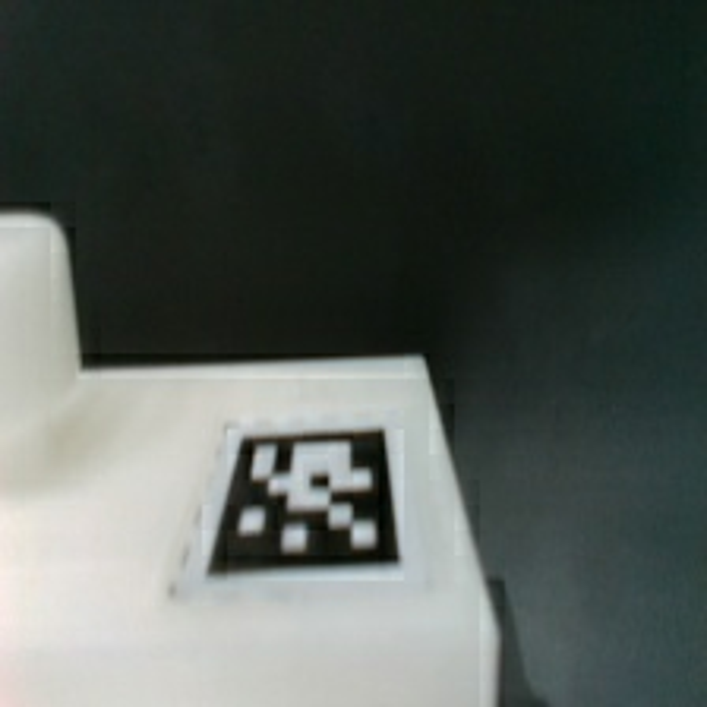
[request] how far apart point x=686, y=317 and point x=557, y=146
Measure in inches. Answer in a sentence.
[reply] I'd say 1.4 in.
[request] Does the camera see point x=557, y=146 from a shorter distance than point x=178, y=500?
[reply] nope
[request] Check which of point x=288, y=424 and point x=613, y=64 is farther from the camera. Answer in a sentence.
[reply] I think point x=613, y=64.
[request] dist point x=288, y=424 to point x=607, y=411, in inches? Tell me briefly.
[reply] Looks like 2.8 in.
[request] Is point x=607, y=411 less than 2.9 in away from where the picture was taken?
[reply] nope
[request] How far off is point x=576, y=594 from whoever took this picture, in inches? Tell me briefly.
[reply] Around 4.4 in.
